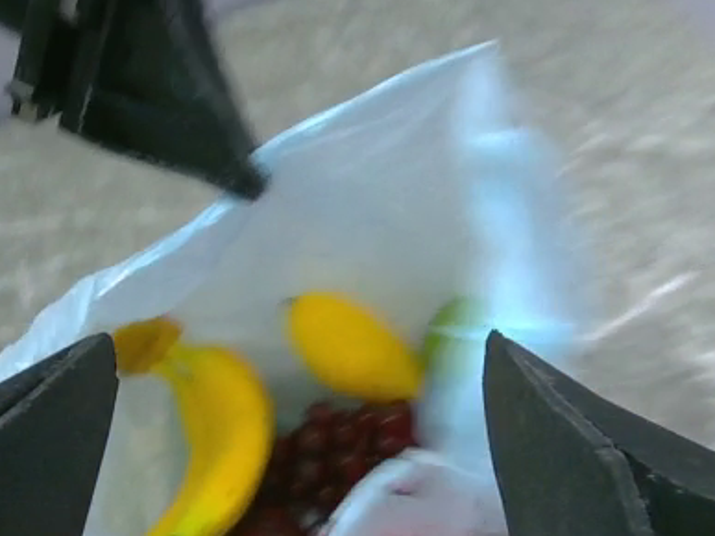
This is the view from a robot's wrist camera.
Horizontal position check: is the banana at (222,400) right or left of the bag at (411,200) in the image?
left

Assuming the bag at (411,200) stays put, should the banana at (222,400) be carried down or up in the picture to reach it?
up

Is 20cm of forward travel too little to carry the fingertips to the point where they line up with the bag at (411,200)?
no

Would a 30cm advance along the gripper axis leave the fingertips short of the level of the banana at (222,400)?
no

